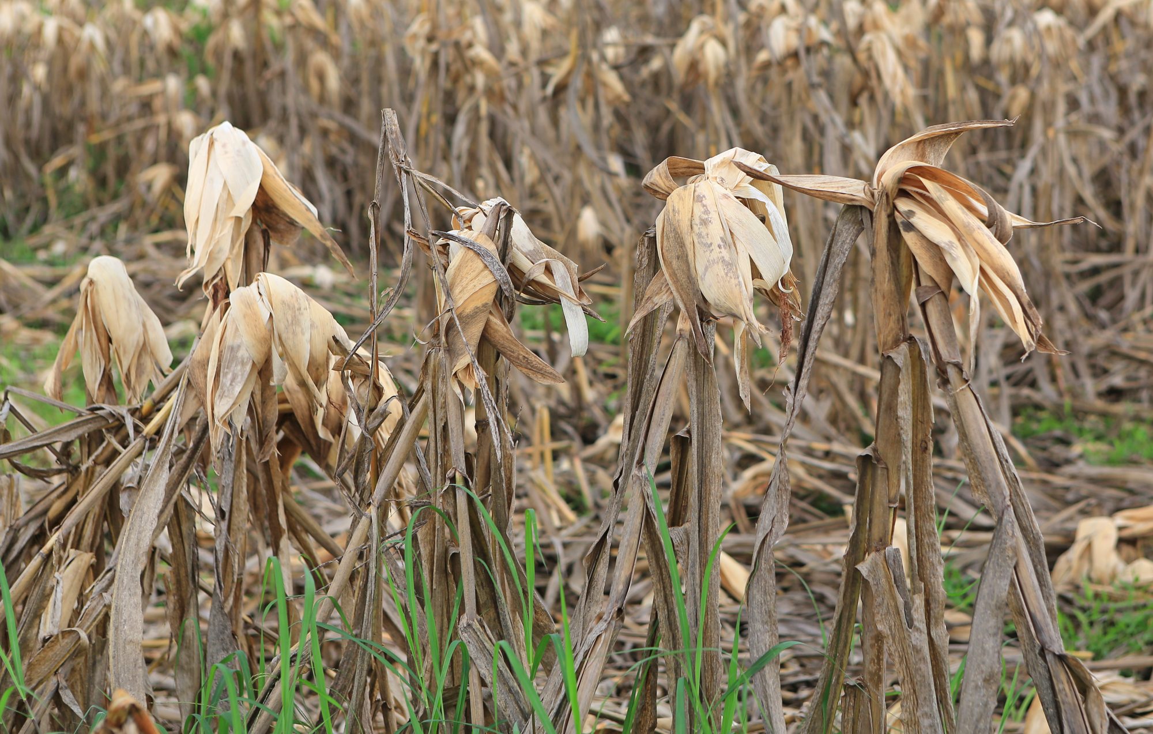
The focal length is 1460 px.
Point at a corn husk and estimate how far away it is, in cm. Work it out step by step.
Location: (944, 224)
Endpoints: (743, 169), (1059, 351)
Size in pixels = √((1059 − 743)² + (351 − 169)²) = 365 px
Physical size ≈ 31.0 cm
Depth = focal length × physical size ÷ size in pixels = 1460 × 31.0 ÷ 365 = 124.0 cm
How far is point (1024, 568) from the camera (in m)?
1.238
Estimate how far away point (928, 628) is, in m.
1.312
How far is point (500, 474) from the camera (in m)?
1.406
